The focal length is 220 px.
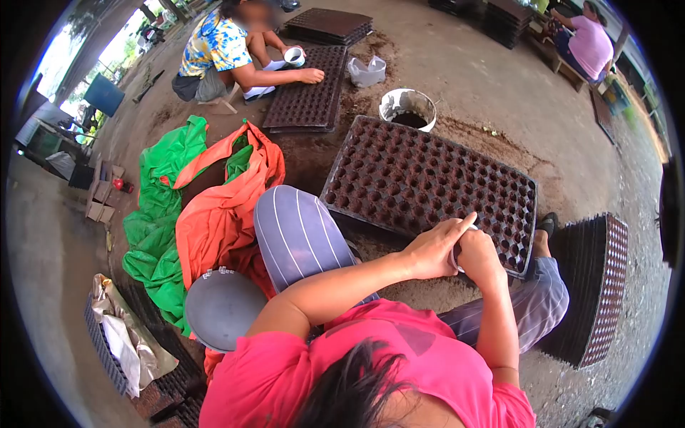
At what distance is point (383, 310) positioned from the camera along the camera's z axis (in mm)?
401

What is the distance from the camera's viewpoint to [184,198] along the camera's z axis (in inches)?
40.05

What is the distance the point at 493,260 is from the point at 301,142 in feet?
2.880

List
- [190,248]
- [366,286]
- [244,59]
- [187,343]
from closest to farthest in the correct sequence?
[366,286] → [190,248] → [244,59] → [187,343]

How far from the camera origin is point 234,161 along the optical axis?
852mm

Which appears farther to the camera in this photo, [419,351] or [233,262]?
[233,262]

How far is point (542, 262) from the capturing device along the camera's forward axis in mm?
435

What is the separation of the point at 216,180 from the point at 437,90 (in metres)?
1.244

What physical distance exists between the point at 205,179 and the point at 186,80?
0.552 meters

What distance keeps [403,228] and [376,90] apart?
2.742 ft

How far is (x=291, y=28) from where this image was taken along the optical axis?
51.92 inches

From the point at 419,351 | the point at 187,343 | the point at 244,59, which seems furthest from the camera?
the point at 187,343

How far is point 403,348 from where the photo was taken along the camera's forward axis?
21.3 cm

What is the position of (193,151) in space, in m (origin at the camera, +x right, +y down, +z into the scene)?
(-0.876, -0.358, 1.014)

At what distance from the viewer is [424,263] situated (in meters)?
0.347

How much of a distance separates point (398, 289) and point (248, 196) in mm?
629

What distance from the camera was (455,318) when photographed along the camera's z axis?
0.425 m

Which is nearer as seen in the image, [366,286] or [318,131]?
[366,286]

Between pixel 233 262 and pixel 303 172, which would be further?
pixel 303 172

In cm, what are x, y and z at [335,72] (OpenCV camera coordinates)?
(-4.3, -70.6, 94.0)

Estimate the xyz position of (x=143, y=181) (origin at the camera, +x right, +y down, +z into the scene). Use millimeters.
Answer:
(-1305, -203, 963)

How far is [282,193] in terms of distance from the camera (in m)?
0.395

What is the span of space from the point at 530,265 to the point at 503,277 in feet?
1.050
